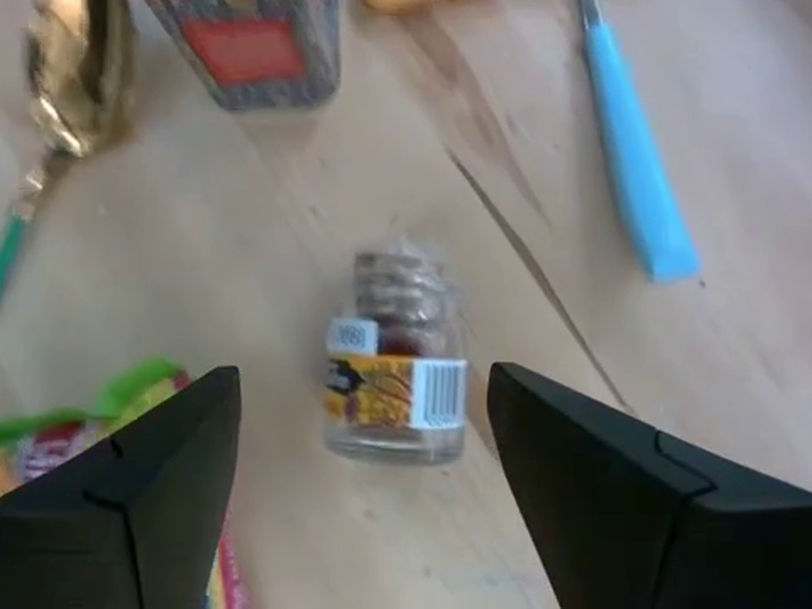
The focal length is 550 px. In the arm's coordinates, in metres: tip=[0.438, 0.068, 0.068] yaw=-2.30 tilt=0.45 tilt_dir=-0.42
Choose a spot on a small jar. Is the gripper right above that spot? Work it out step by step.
Small jar: at (395, 381)
Going straight down, the gripper lands at: (385, 382)
Gap right in the picture ≈ 0.002 m
Gap up in the picture ≈ 0.001 m
Picture right, in the arm's axes = (cos(yaw), sin(yaw)) = (cos(-2.30), sin(-2.30)) = (-0.666, -0.746)
Picture up, in the arm's axes = (-sin(yaw), cos(yaw)) = (0.746, -0.666)
Move = gap right * picture right + gap up * picture up = 0.002 * (-0.666, -0.746) + 0.001 * (0.746, -0.666) = (-0.001, -0.002) m
Target = tip + move = (0.438, 0.068) + (-0.001, -0.002) = (0.437, 0.066) m
Length of the move = sqrt((-0.001)^2 + (-0.002)^2) = 0.002 m
Lined up (within 0.02 m)? 0.002 < 0.02, so yes
